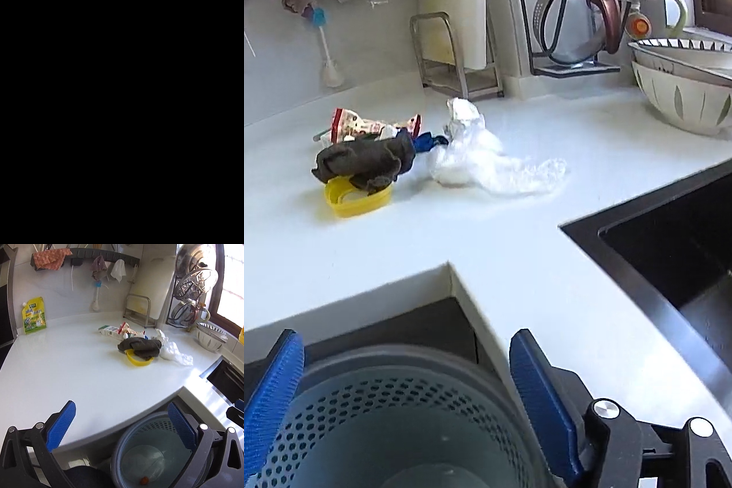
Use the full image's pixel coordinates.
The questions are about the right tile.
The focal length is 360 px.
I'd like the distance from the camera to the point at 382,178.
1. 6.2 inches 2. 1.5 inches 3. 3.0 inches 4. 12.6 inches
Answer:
4
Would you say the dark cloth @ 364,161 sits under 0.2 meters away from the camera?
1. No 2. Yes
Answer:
1
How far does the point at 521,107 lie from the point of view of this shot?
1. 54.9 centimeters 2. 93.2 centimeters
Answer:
1
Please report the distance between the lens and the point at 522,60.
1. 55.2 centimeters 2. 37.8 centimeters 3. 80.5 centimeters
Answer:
1
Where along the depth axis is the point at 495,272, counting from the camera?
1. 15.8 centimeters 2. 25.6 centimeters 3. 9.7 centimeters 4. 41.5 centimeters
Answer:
2
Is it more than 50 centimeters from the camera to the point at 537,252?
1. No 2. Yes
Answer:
1
